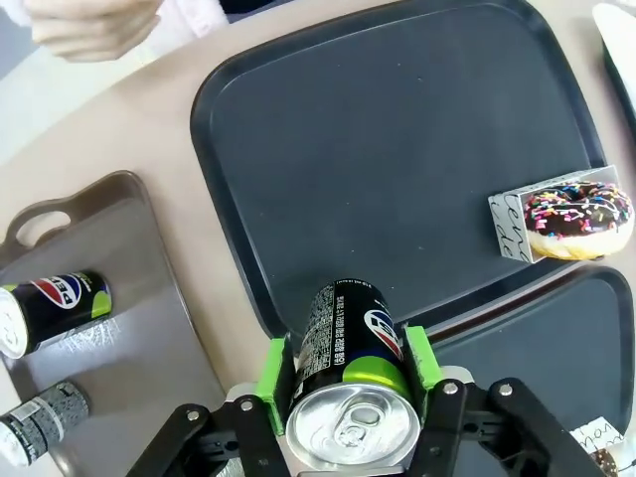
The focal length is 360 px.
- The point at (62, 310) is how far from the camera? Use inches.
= 8.6
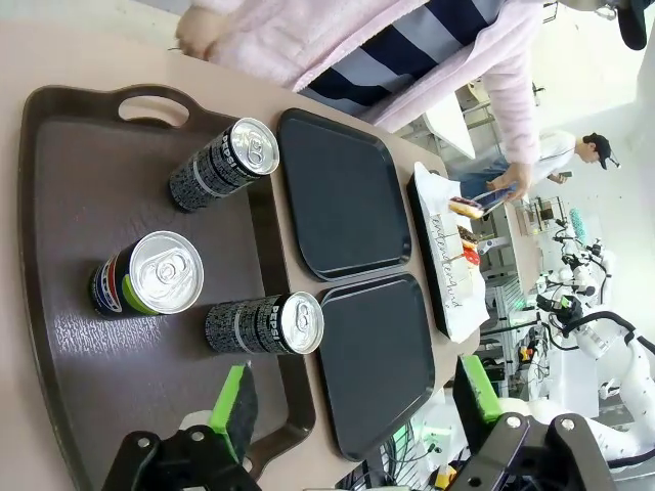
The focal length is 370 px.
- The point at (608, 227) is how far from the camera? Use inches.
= 110.5
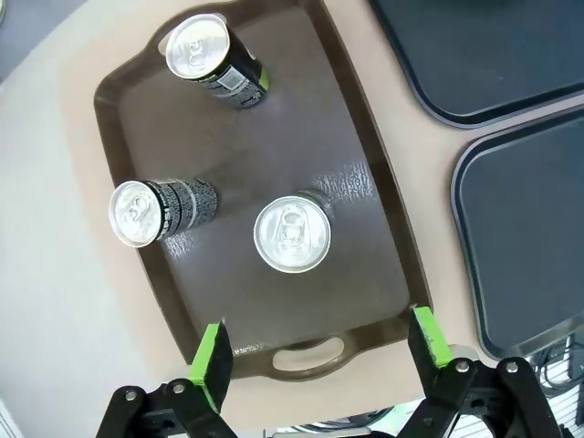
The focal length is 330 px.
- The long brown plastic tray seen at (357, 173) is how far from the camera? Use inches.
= 12.5
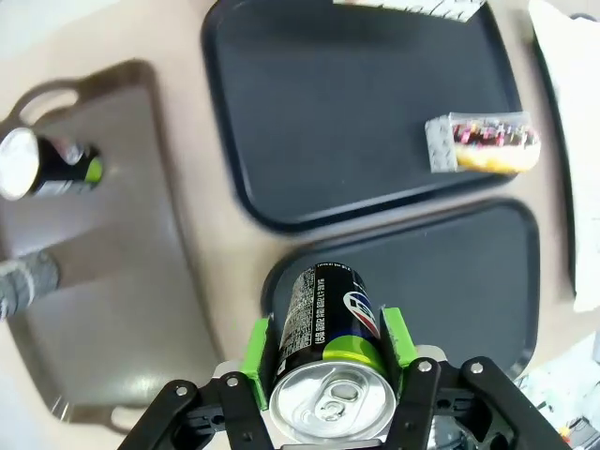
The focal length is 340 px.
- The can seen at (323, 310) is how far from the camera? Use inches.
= 5.4
